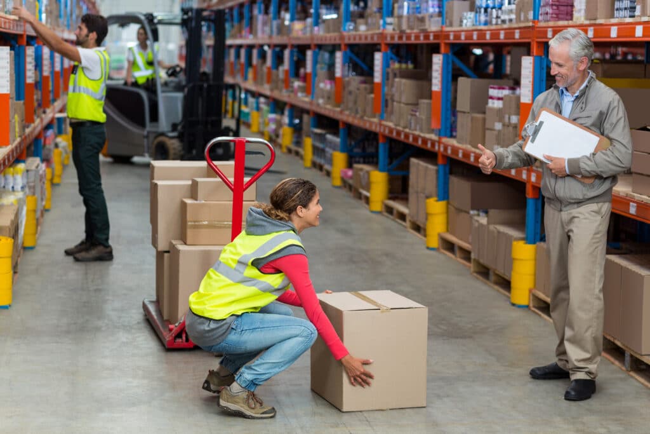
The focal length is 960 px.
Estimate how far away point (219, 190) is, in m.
5.63
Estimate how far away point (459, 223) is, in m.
8.46
